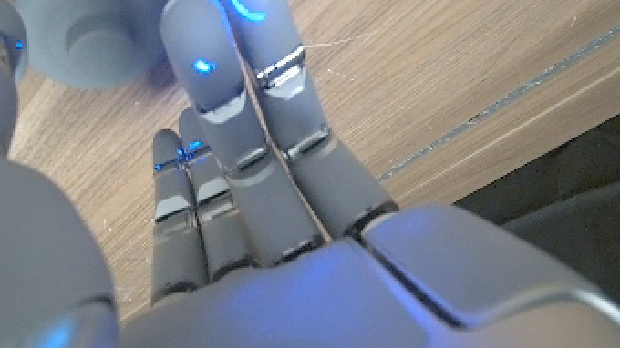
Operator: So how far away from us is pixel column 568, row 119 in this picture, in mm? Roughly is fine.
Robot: Along the camera's viewing axis, pixel column 568, row 119 is 540 millimeters out.
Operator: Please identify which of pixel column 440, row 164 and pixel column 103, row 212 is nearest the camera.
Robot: Of pixel column 440, row 164 and pixel column 103, row 212, the lower depth value goes to pixel column 103, row 212.
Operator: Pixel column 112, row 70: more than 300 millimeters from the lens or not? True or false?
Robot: false
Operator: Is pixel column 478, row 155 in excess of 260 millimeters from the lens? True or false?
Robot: true
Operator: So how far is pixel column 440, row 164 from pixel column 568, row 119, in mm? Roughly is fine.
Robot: Measured in 3D, the distance from pixel column 440, row 164 to pixel column 568, row 119 is 159 millimeters.
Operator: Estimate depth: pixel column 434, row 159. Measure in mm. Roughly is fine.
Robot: The camera's distance to pixel column 434, row 159 comes out to 475 millimeters.
